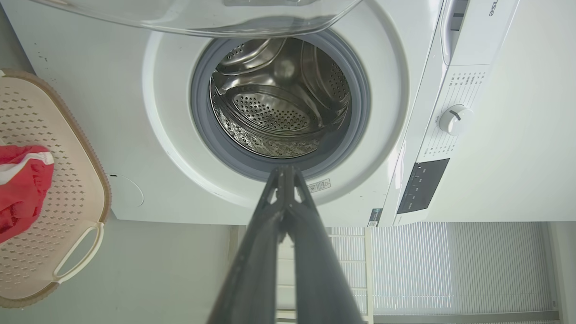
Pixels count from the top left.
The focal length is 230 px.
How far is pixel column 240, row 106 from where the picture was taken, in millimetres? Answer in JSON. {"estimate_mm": 870}
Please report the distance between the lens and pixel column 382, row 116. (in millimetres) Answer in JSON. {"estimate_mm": 451}
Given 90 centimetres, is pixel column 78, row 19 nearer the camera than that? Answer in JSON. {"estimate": true}
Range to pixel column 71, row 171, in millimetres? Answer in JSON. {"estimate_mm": 434}
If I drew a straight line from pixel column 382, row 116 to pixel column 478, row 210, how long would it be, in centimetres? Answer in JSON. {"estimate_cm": 47.7}
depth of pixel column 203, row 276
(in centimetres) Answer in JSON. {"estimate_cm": 129.3}
